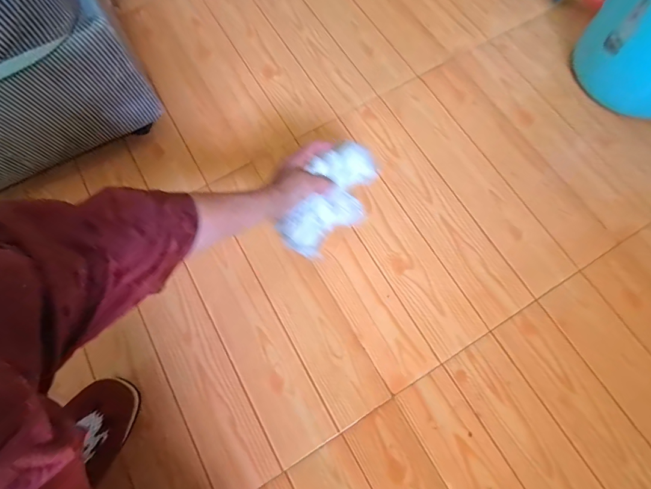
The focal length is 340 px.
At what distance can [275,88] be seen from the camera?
750mm

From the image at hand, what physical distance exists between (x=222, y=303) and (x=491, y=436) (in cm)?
49.0

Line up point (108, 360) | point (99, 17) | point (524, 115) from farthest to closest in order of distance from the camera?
point (524, 115), point (108, 360), point (99, 17)

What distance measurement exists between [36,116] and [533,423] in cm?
92.9

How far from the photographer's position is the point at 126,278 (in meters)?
0.352

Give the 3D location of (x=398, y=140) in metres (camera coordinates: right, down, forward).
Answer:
(0.153, -0.219, 0.719)

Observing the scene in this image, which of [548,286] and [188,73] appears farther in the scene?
[188,73]

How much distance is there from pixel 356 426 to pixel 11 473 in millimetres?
483

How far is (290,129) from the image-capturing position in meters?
0.711

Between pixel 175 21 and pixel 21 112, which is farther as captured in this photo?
pixel 175 21

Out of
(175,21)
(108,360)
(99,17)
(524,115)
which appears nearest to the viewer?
(99,17)

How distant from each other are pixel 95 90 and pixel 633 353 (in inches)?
39.62

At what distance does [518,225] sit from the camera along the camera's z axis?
64.6 centimetres

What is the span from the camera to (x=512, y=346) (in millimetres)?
585

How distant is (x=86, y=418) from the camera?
1.652 ft

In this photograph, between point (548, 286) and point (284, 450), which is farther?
point (548, 286)

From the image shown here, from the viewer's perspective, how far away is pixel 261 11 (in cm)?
81.4

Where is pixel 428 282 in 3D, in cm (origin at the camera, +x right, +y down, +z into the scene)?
(18.4, 6.8, 61.1)

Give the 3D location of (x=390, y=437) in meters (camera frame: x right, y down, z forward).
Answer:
(0.104, 0.309, 0.545)

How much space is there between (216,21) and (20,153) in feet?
1.699

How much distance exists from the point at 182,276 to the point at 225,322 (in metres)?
0.112

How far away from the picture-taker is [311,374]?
0.563 metres

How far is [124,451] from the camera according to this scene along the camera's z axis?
0.521m
